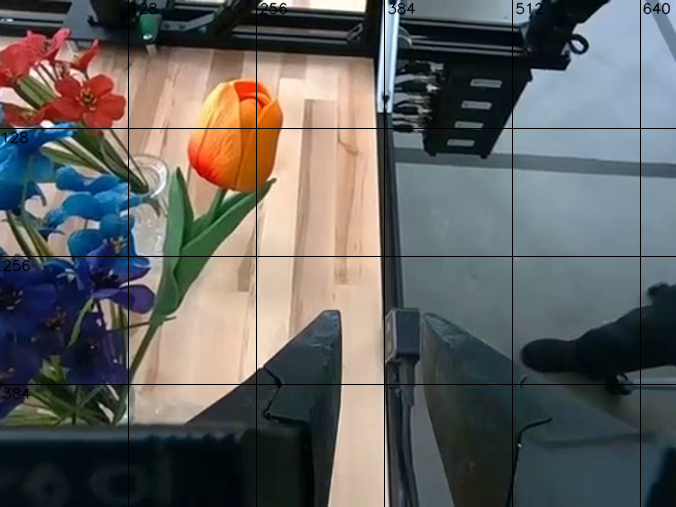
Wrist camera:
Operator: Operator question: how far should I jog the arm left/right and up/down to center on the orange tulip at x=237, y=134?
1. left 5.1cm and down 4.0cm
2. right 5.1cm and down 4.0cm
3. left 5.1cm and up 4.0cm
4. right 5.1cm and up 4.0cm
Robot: 3.
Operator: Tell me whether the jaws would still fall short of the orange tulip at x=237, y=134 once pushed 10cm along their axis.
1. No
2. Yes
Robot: 1.
